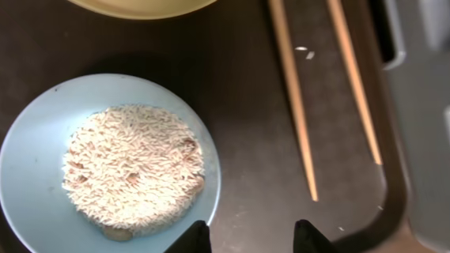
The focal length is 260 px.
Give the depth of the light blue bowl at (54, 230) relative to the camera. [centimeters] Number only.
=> 15.6
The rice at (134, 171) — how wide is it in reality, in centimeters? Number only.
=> 9.4
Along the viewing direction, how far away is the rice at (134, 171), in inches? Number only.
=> 7.0
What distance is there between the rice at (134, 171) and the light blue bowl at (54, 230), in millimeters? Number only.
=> 57
